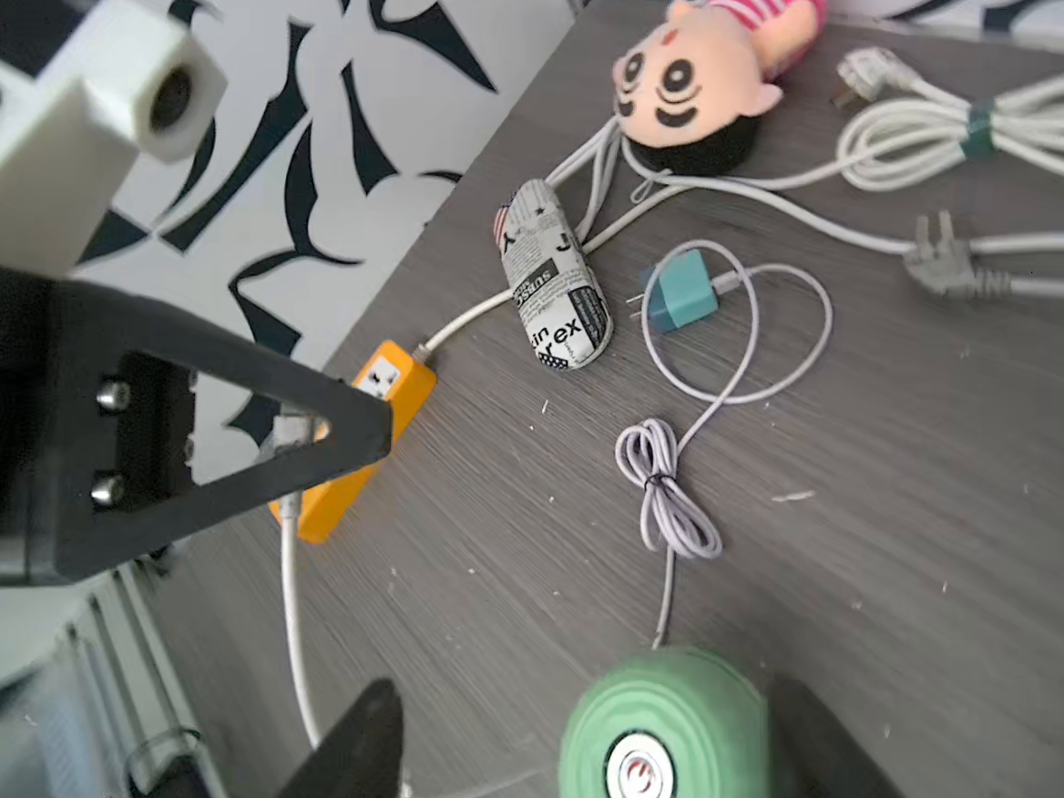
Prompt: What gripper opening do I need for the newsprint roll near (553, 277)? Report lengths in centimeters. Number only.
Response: 6.1

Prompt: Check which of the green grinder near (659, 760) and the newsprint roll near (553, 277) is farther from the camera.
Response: newsprint roll

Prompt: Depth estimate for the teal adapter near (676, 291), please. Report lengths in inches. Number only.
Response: 16.4

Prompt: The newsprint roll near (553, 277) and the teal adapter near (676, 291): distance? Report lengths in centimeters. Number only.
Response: 9.3

